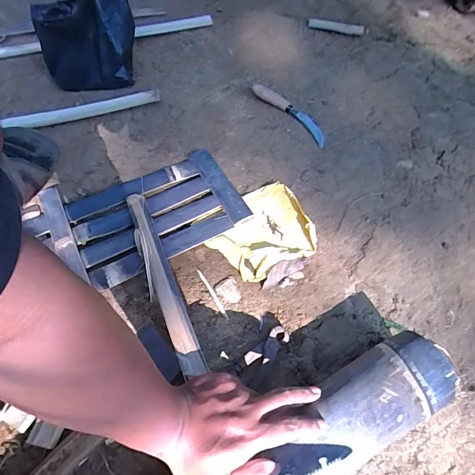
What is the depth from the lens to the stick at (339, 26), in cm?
89.3
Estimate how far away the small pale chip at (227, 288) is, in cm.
53.7
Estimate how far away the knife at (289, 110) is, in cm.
71.7
